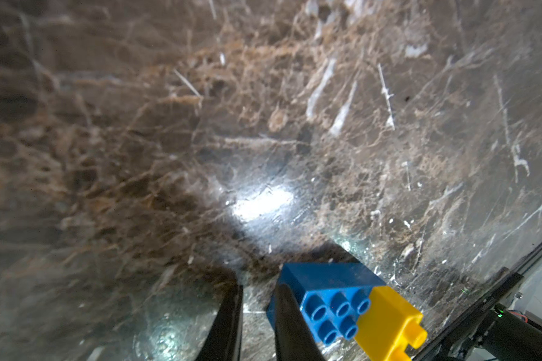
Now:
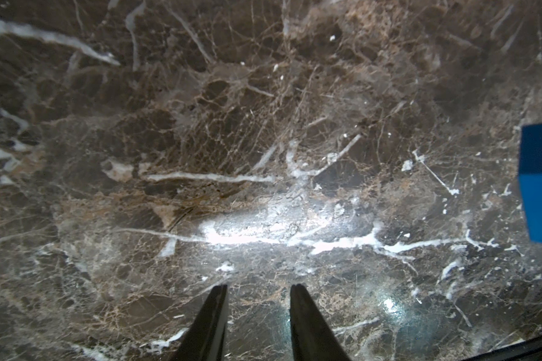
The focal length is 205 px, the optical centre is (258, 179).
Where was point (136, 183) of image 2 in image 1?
out of view
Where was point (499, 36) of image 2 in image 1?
[321, 115]
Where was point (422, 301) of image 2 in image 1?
out of view
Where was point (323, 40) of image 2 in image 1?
out of view
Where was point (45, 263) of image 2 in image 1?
out of view
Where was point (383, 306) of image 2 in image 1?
out of view
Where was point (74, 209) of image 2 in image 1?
out of view
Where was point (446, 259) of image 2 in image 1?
out of view
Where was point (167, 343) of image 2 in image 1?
out of view
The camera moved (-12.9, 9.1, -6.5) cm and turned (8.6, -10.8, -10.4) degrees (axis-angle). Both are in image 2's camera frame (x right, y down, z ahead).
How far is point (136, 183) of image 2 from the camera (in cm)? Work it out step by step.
In image 1: out of view, so can't triangulate
Depth ≈ 12.5 cm
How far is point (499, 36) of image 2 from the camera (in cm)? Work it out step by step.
In image 1: (321, 115)
Lens distortion: small, but non-square pixels can throw off triangulation
Depth ≈ 14.9 cm
